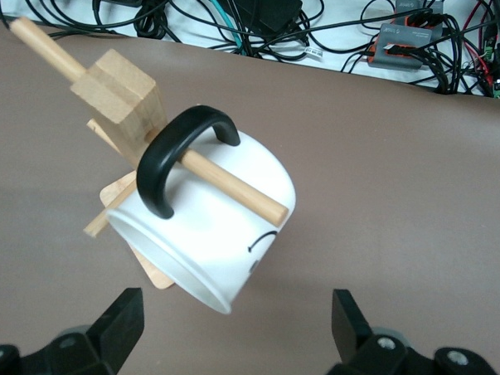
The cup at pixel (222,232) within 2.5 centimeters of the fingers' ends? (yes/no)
No
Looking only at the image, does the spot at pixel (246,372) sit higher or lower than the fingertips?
Lower
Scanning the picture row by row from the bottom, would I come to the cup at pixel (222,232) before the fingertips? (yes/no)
No
